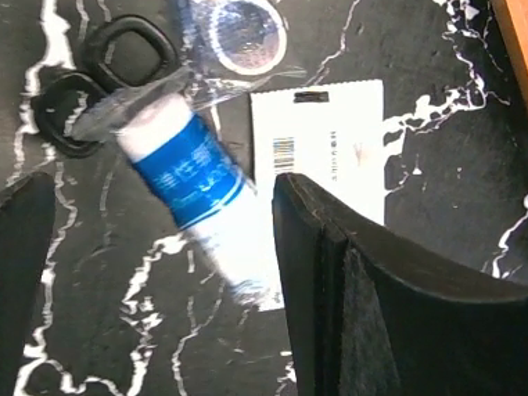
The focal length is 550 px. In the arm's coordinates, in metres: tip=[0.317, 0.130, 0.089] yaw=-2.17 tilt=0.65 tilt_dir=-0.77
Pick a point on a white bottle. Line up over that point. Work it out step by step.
White bottle: pixel (180, 159)
Going straight down, the gripper lands at: (149, 139)
Error right in the picture: about 0.011 m
Error up in the picture: about -0.007 m
Picture right, in the arm's axes = (cos(yaw), sin(yaw)) = (cos(-2.17), sin(-2.17)) = (-0.564, -0.826)
Picture up, in the arm's axes = (-sin(yaw), cos(yaw)) = (0.826, -0.564)
Move = error right * picture right + error up * picture up = 0.011 * (-0.564, -0.826) + (-0.007) * (0.826, -0.564) = (-0.012, -0.005) m
Target = tip + move = (0.317, 0.130) + (-0.012, -0.005) = (0.305, 0.125) m
Length of the move = sqrt((-0.012)^2 + (-0.005)^2) = 0.013 m
Lined up before moving (within 0.02 m)? 0.013 < 0.02, so yes
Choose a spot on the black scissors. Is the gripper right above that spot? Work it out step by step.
Black scissors: pixel (94, 79)
Going straight down, the gripper lands at: (149, 139)
Error right in the picture: about -0.019 m
Error up in the picture: about 0.016 m
Picture right, in the arm's axes = (cos(yaw), sin(yaw)) = (cos(-2.17), sin(-2.17)) = (-0.564, -0.826)
Picture up, in the arm's axes = (-sin(yaw), cos(yaw)) = (0.826, -0.564)
Move = error right * picture right + error up * picture up = -0.019 * (-0.564, -0.826) + 0.016 * (0.826, -0.564) = (0.024, 0.007) m
Target = tip + move = (0.317, 0.130) + (0.024, 0.007) = (0.341, 0.137) m
Length of the move = sqrt(0.024^2 + 0.007^2) = 0.025 m
Lined up (within 0.02 m)? 0.025 >= 0.02, so no
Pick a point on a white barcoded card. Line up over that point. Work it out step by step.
White barcoded card: pixel (319, 132)
Going straight down, the gripper lands at: (149, 139)
Error right in the picture: about 0.075 m
Error up in the picture: about -0.008 m
Picture right, in the arm's axes = (cos(yaw), sin(yaw)) = (cos(-2.17), sin(-2.17)) = (-0.564, -0.826)
Picture up, in the arm's axes = (-sin(yaw), cos(yaw)) = (0.826, -0.564)
Move = error right * picture right + error up * picture up = 0.075 * (-0.564, -0.826) + (-0.008) * (0.826, -0.564) = (-0.049, -0.057) m
Target = tip + move = (0.317, 0.130) + (-0.049, -0.057) = (0.268, 0.073) m
Length of the move = sqrt((-0.049)^2 + (-0.057)^2) = 0.075 m
Lined up before moving (within 0.02 m)? 0.075 >= 0.02, so no
